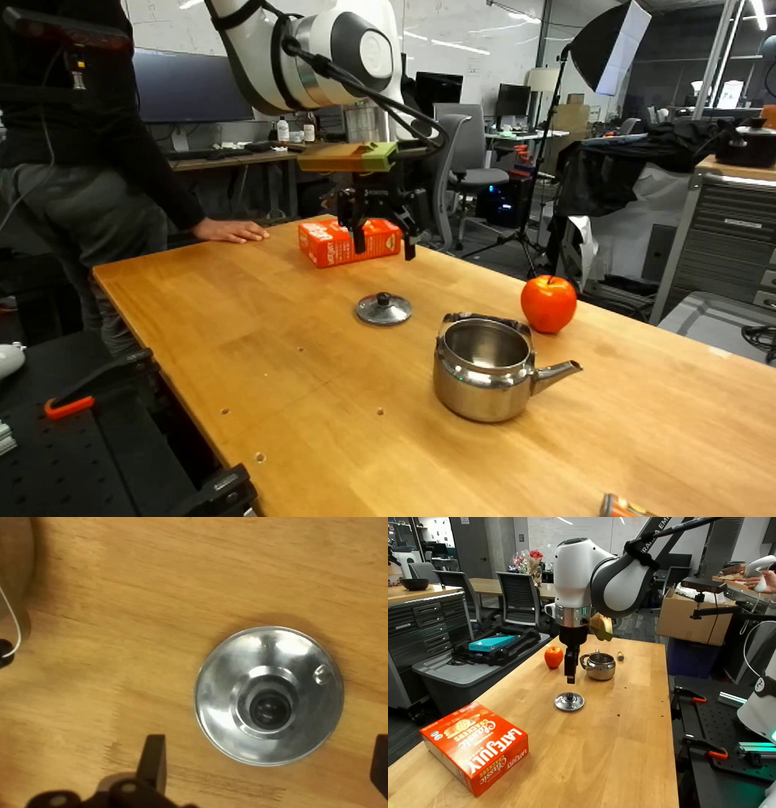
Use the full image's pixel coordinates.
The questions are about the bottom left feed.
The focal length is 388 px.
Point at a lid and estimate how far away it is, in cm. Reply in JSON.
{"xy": [268, 695], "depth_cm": 24.6}
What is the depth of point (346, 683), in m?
0.253
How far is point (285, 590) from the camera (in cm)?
23.7
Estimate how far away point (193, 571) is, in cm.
23.9
